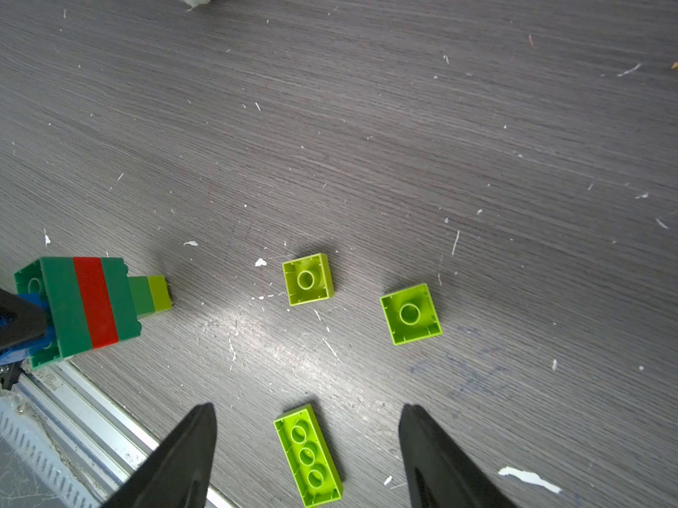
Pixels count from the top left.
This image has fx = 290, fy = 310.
[request] In this picture, how far from the camera is the surface at column 479, row 167, in centimetres? Digits only.
[reply] 20.9
[request] In this picture, how far from the camera is the surface at column 360, row 89, in centimetres? Digits only.
[reply] 22.9
[request] In this picture, how far from the camera is the surface at column 50, row 20, in centimetres? Digits only.
[reply] 31.7
[request] In this picture, how far from the camera is the surface at column 14, row 346, in centimetres? Digits only.
[reply] 14.5
[request] In this picture, how far from the camera is the surface at column 325, row 490, in centimetres? Digits only.
[reply] 21.6
[request] In this picture, how far from the camera is the surface at column 48, row 457, in centimetres? Digits only.
[reply] 29.2
[request] What's the spatial distance between the surface at column 479, row 167 and the surface at column 325, row 490, in centimetres? Digits only.
[reply] 25.0
